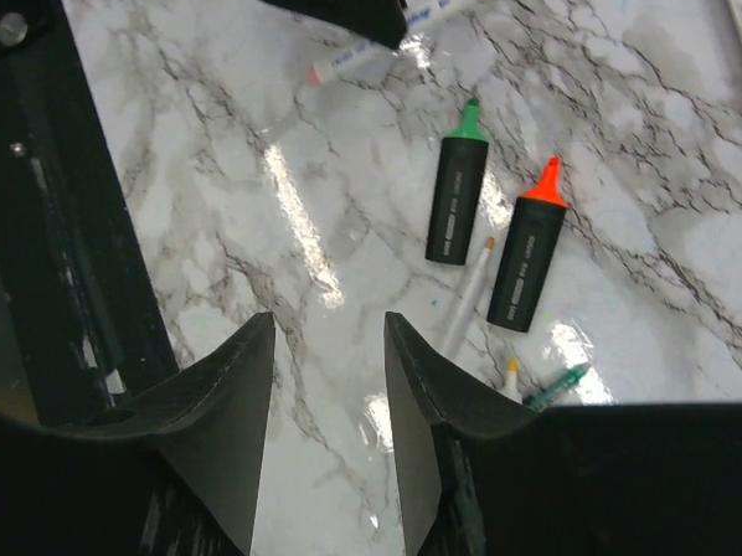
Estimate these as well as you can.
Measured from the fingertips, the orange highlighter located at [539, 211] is 16.7 cm away.
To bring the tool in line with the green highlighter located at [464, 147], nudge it right.
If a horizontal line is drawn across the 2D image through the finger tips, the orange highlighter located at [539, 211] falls above it.
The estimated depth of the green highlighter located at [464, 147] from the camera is 27.9 cm.
